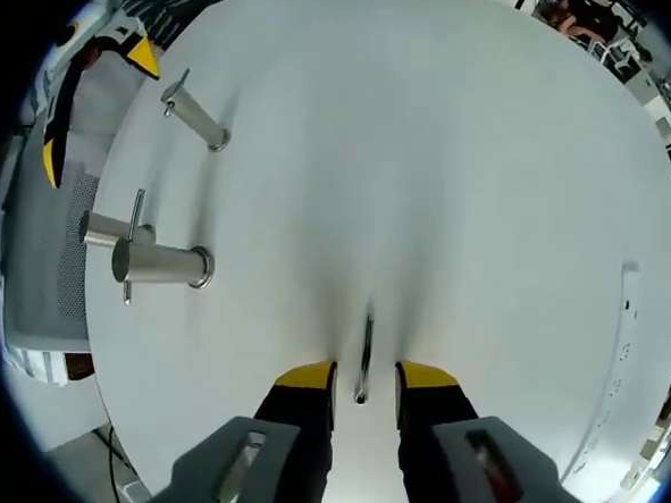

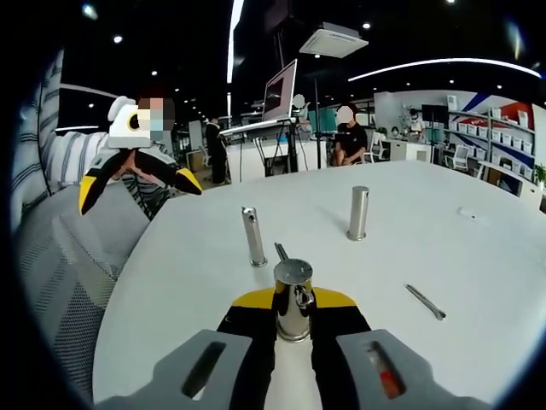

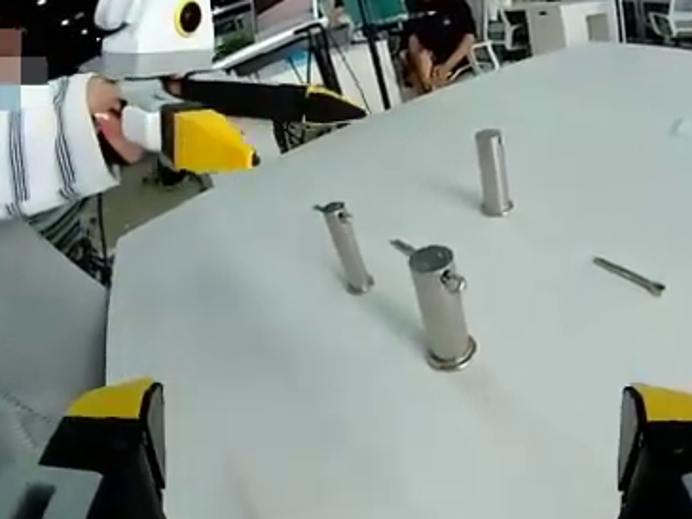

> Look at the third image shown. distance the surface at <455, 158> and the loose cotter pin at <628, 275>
9.6 inches
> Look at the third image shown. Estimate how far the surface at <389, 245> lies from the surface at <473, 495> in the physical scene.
7.9 inches
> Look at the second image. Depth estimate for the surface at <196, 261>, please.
7.7 inches
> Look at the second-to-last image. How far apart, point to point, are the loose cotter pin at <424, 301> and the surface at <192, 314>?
8.0 inches
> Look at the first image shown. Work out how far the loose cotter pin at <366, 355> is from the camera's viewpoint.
4.7 inches
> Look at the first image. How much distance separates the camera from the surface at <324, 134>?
5.4 inches
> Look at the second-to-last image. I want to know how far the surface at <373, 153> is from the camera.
119.3 inches
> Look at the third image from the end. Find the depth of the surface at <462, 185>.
4.9 inches
